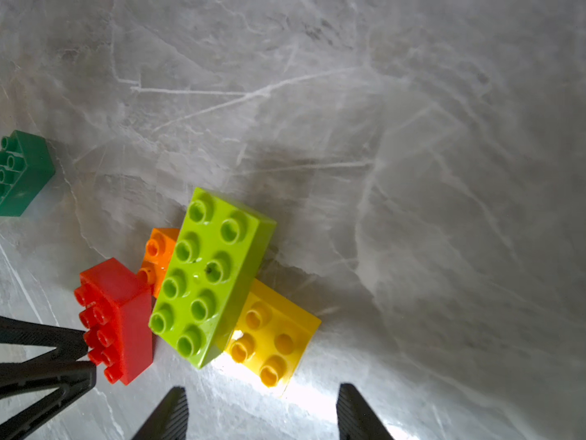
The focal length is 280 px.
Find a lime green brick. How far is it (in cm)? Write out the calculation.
Location: (225, 234)
Edges: (177, 350), (237, 202)
Apparent span = sqrt((237 - 177)^2 + (350 - 202)^2) = 160 px
Actual span: about 6.3 cm
Distance from the camera = focal length * actual span / apparent span = 280 * 6.3 / 160 = 11.0 cm
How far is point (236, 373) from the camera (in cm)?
15.2
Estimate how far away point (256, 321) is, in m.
0.12
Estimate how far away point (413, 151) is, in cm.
11.3
